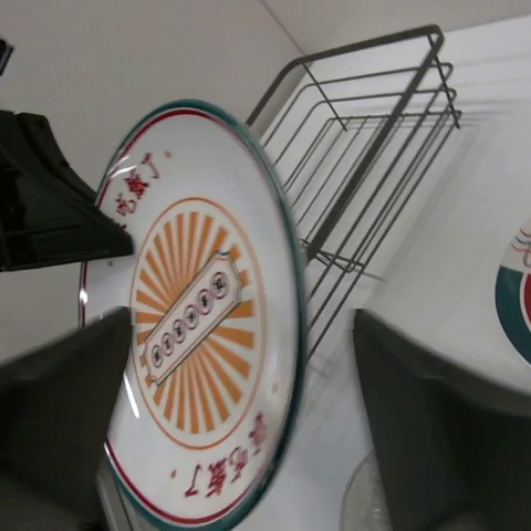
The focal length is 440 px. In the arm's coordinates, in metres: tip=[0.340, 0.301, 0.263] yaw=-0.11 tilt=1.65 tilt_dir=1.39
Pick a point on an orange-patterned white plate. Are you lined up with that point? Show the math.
Orange-patterned white plate: at (211, 282)
Spot straight below the gripper: (273, 341)
Error right in the image ≈ -0.032 m
Error up in the image ≈ 0.046 m
Image right, in the arm's axes = (cos(yaw), sin(yaw)) = (cos(-0.11), sin(-0.11)) = (0.994, -0.110)
Image up, in the arm's axes = (-sin(yaw), cos(yaw)) = (0.110, 0.994)
Move = error right × image right + error up × image up = -0.032 × (0.994, -0.110) + 0.046 × (0.110, 0.994) = (-0.027, 0.049) m
Goal = tip + move = (0.340, 0.301) + (-0.027, 0.049) = (0.313, 0.350) m
Distance to move = √((-0.027)² + 0.049²) = 0.056 m
Lined up (within 0.02 m)? 0.056 ≥ 0.02, so no
